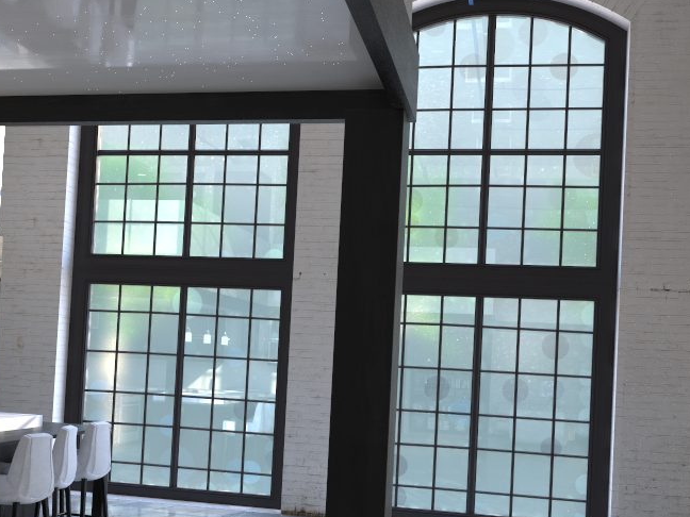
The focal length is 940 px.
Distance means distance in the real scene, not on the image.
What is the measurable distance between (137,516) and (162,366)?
1.82 m

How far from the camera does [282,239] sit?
9.62 m

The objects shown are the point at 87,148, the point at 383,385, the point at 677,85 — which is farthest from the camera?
the point at 87,148

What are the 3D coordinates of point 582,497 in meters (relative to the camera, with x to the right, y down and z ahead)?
(2.21, 2.23, 8.84)

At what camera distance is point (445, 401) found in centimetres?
916

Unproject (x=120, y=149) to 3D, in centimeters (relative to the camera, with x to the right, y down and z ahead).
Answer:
(-239, -116, 1004)

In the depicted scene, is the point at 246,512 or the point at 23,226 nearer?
the point at 246,512

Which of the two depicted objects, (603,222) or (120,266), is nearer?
(603,222)

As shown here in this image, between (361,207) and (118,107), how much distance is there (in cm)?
85

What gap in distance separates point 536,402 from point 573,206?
1.89 meters

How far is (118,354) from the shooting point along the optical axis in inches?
385

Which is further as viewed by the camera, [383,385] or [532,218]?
[532,218]

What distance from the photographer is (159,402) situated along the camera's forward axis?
964 cm

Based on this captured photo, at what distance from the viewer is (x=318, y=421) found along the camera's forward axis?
29.6 ft

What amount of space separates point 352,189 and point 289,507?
694 centimetres

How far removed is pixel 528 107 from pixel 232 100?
6943 mm

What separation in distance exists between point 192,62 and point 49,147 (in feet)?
25.6

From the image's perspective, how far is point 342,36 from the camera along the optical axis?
2294mm

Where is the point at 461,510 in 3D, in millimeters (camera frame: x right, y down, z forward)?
(1119, 2416, 9013)

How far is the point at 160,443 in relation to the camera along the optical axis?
9.59 metres

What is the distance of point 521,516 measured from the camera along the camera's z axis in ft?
29.2

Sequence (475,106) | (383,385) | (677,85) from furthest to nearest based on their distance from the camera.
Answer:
(475,106) → (677,85) → (383,385)

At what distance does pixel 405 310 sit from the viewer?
9312 mm
